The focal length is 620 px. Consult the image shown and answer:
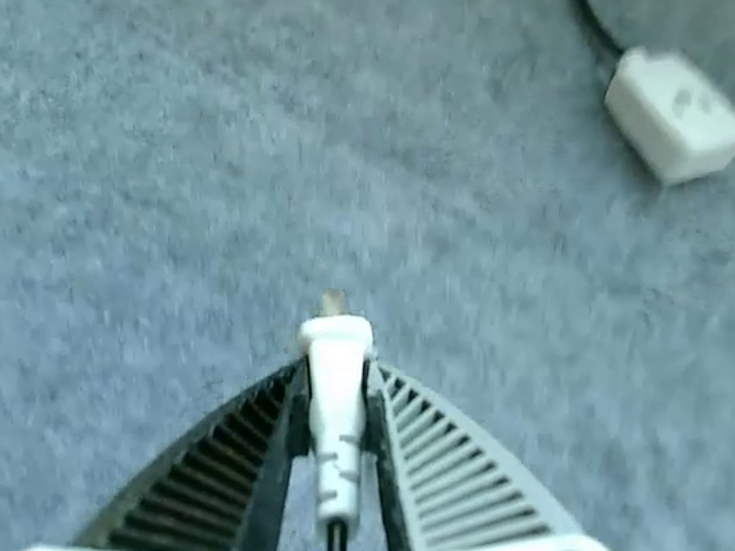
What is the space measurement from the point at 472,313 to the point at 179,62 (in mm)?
157

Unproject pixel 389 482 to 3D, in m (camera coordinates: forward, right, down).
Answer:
(0.097, 0.003, 0.032)

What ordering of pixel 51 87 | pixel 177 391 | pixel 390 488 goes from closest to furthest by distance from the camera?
1. pixel 390 488
2. pixel 177 391
3. pixel 51 87

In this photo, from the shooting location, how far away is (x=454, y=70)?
264 mm

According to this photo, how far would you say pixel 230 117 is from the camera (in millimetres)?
248

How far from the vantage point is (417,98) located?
10.12 inches

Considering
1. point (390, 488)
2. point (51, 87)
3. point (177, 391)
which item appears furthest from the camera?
point (51, 87)

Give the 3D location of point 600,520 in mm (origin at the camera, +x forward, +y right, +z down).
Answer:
(197, 73, 77)

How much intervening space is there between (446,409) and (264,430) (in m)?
0.032

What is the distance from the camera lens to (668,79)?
242 millimetres

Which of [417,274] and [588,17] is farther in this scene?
[588,17]

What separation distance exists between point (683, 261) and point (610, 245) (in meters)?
0.027

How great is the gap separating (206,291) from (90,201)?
0.189 feet

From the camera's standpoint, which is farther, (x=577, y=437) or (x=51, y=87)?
(x=51, y=87)

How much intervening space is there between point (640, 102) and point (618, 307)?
80mm

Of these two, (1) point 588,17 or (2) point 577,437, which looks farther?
(1) point 588,17

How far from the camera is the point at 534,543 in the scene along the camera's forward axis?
7.7cm

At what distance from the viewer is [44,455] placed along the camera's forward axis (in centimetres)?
19.5

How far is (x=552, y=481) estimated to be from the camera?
201 millimetres

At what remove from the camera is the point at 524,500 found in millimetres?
87

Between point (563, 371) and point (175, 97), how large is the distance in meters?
0.182

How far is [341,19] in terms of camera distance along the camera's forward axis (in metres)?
0.272

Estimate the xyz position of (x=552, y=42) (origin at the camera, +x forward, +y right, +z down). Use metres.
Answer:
(0.274, 0.080, -0.101)
